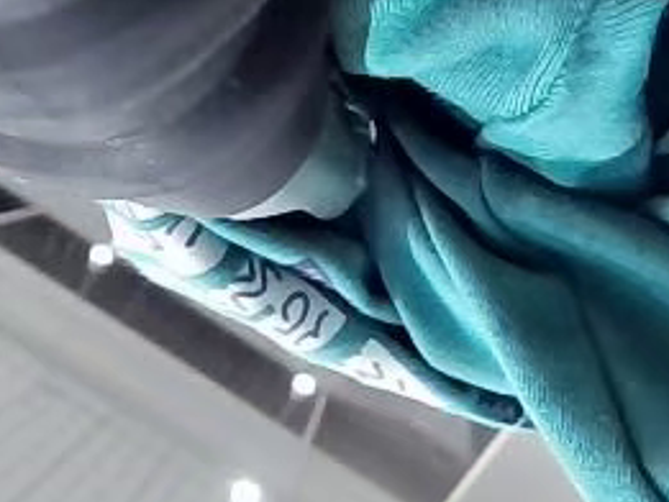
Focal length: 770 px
Comparing the point at <173, 88> with the point at <388, 162>, the nearer to the camera is the point at <173, 88>.
Comparing the point at <567, 116> with the point at <442, 175>, the object at greater depth is the point at <442, 175>.
In camera coordinates, the point at <667, 249> has a depth of 9 cm.
The point at <562, 80> lies at roughly 8 cm from the camera.
Measured from the camera, the point at <513, 80> is 8 cm away.
